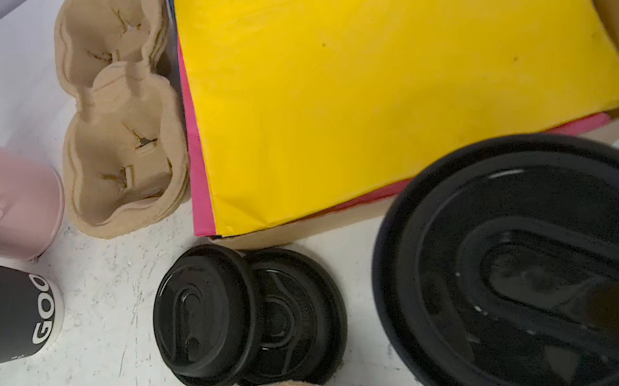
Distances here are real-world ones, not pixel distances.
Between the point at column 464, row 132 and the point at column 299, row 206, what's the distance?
85 mm
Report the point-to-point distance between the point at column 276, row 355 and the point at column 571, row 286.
160 mm
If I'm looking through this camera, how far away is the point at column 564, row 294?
141 mm
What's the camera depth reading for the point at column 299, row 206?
233 mm
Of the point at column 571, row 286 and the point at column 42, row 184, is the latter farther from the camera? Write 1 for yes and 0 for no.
1
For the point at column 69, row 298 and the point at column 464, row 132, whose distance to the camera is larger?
the point at column 69, row 298
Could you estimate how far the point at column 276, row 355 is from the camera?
253 mm
